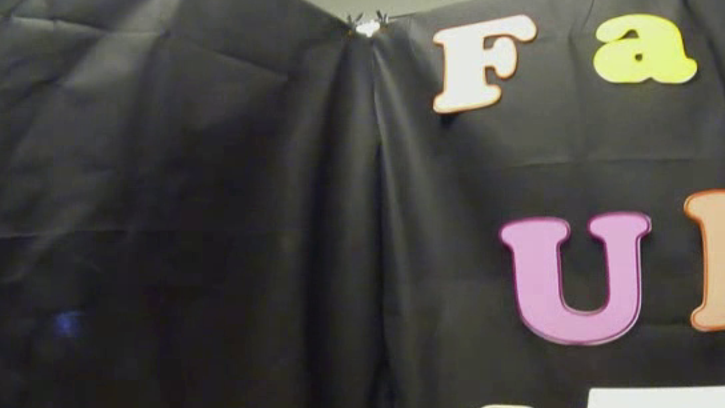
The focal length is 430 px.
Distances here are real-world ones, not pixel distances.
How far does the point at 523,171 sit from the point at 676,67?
463 mm

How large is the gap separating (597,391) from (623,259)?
0.311 meters

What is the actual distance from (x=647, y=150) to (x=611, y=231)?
0.706 ft

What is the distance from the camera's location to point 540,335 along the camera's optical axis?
30.16 inches

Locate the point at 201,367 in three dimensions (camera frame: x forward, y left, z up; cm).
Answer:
(56.0, 25.0, -25.1)

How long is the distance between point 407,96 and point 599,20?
0.546m

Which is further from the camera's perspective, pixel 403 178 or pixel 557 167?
pixel 403 178

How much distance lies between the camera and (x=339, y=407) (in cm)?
79.8

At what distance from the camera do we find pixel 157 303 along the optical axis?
1.783ft

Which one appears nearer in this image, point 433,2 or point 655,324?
point 655,324

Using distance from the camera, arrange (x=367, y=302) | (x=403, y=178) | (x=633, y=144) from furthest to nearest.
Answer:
(x=403, y=178) → (x=367, y=302) → (x=633, y=144)

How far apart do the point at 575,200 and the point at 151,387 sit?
0.835 meters

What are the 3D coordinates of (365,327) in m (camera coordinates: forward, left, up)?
(0.890, -0.003, -0.300)

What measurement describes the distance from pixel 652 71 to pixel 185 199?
0.951 m

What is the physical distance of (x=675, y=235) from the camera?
64.9 centimetres

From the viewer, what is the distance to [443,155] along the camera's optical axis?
1.013m

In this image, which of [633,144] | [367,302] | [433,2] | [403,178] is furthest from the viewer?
[433,2]

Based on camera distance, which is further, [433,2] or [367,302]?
[433,2]

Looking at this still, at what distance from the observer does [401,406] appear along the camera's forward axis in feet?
2.932

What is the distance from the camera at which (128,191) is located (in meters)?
0.556

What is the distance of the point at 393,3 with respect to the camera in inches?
57.17

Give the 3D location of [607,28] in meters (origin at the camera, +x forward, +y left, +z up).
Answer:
(0.842, -0.533, 0.531)

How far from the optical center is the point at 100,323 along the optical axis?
0.464 metres
